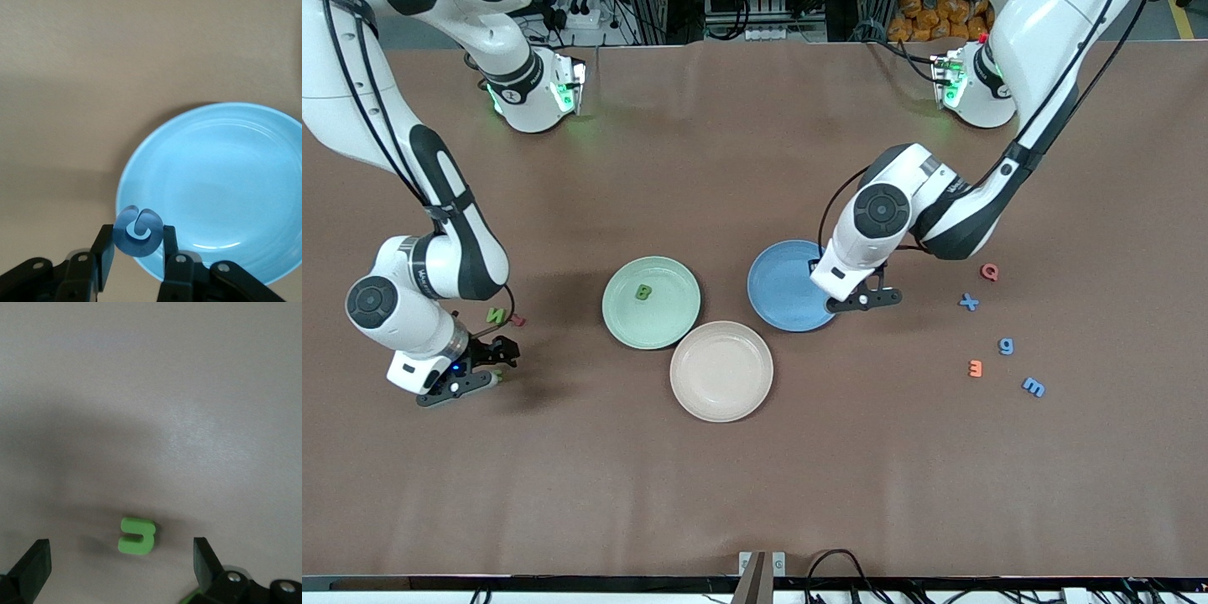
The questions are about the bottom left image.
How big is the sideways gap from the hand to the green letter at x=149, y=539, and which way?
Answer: It's 2 cm right.
